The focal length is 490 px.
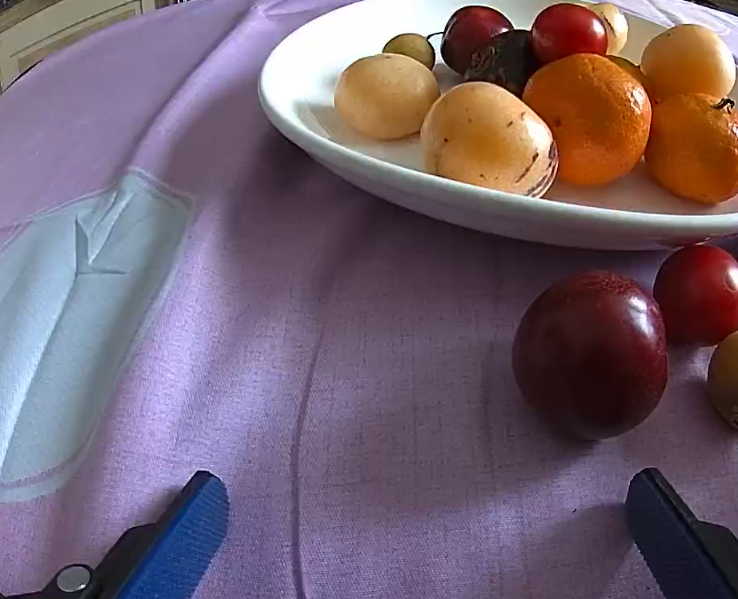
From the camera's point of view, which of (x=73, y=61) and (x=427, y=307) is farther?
(x=73, y=61)

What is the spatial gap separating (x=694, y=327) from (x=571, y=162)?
6.9cm

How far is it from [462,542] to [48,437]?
0.13 metres

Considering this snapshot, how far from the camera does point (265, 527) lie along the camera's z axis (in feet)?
0.36

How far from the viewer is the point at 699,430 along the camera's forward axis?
112mm

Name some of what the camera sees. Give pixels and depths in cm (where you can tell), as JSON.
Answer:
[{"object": "dark red plum", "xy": [590, 356], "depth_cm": 9.7}, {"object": "red tomato", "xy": [702, 293], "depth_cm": 11.4}, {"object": "white oval bowl", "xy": [346, 144]}]

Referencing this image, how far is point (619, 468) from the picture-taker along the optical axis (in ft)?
0.36

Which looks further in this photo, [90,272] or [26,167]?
[26,167]

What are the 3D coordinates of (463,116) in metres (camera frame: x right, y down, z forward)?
(0.026, -0.053, 0.132)

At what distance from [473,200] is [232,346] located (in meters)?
0.08

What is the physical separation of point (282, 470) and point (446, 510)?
0.139ft

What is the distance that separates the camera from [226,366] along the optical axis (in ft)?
0.45

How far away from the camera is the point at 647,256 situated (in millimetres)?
154

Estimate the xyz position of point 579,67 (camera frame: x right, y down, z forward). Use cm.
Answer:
(6.8, -8.0, 14.2)

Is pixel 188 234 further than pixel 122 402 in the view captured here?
Yes

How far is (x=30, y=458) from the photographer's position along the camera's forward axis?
0.13m

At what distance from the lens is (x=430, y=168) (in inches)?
5.71

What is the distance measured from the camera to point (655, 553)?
0.08m
